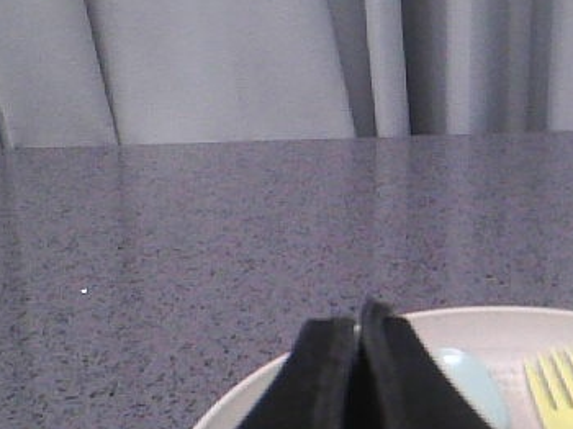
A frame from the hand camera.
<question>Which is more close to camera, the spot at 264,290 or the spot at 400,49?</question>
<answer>The spot at 264,290.</answer>
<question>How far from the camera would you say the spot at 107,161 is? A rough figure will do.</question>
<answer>About 63cm.</answer>
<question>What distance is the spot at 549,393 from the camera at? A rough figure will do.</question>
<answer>About 28cm.</answer>
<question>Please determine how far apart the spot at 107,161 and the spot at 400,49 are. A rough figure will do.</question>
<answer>About 24cm.</answer>
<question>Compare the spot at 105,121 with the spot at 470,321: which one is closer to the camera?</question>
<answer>The spot at 470,321.</answer>
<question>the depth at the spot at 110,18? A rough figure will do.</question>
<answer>About 64cm.</answer>
